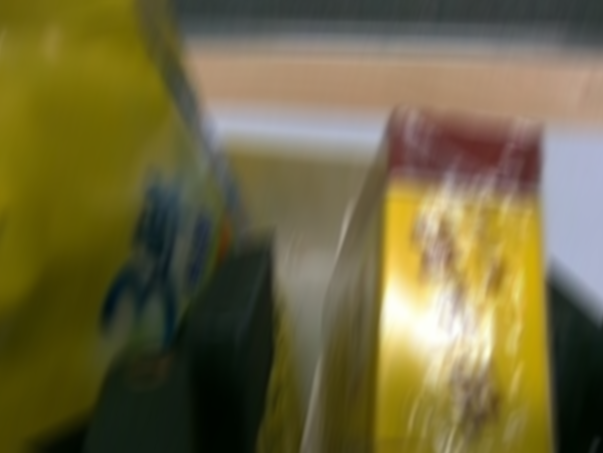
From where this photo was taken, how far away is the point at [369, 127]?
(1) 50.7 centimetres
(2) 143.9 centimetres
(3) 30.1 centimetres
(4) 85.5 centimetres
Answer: 3
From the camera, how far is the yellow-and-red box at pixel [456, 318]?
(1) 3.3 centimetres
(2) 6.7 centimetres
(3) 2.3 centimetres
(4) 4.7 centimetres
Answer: 2
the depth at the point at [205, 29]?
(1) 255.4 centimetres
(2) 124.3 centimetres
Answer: 2
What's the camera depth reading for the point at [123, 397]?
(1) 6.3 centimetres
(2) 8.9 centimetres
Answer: 1
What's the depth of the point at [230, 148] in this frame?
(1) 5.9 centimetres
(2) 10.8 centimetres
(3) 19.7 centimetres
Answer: 3
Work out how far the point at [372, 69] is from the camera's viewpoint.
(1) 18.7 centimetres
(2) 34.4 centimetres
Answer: 2
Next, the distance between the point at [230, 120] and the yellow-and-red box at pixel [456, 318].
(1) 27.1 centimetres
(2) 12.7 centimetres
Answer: 1
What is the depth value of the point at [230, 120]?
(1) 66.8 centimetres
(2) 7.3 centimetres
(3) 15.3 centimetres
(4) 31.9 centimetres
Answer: 4
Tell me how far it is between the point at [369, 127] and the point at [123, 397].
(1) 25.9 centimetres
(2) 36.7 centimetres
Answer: 1
